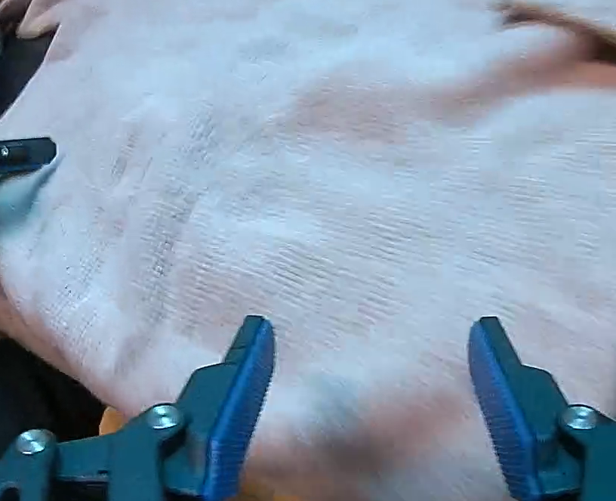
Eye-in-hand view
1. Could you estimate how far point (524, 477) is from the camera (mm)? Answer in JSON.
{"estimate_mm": 67}
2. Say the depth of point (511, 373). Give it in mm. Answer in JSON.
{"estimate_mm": 87}
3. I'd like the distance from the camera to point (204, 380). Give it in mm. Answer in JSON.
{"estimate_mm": 92}
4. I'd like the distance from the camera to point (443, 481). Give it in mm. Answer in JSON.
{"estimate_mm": 123}
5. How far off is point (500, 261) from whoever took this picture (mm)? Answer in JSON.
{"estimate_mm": 157}
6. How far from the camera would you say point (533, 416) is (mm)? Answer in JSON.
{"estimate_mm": 74}
